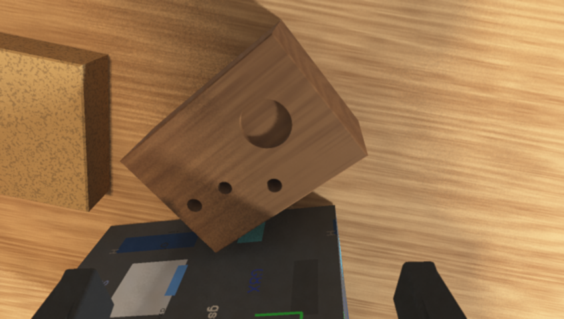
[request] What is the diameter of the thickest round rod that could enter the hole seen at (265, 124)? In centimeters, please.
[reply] 2.0 cm.
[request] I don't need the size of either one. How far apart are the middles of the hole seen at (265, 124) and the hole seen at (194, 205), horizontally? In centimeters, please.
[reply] 4.9 cm.
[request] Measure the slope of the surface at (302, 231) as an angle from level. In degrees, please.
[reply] 90°.
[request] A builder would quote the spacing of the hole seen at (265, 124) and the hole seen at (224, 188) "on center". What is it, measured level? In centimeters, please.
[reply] 3.3 cm.
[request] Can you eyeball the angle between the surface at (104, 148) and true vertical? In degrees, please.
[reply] 0°.
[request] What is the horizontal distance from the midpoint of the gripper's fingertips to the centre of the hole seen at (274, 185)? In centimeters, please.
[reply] 0.8 cm.
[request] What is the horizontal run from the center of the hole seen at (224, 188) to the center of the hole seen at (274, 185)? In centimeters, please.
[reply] 2.1 cm.
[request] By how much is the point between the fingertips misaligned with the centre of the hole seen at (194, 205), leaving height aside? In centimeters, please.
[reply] 3.2 cm.
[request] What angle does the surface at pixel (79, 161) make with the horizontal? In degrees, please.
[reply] 0°.
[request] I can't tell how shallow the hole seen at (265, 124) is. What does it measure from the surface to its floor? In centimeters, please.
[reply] 0.3 cm.
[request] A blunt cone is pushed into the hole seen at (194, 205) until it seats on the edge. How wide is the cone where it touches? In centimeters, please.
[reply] 0.7 cm.
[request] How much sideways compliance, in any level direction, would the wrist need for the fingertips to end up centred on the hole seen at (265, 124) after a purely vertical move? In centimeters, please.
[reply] 3.4 cm.
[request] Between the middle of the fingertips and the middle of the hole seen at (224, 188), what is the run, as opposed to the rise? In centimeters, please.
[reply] 1.9 cm.
